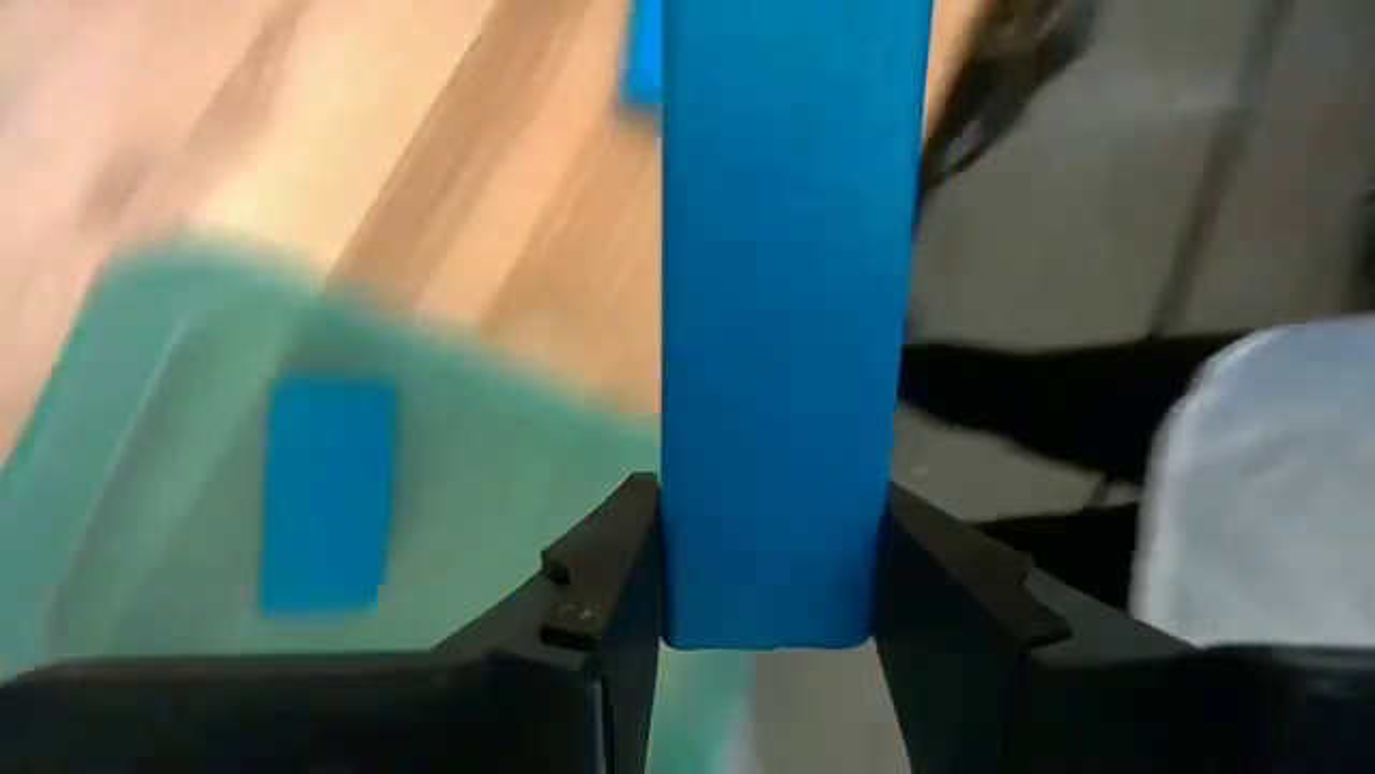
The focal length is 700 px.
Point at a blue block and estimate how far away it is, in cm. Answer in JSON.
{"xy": [793, 302], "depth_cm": 8.5}
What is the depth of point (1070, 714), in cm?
5.2
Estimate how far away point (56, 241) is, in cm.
18.0
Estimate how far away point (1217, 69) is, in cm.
158.9
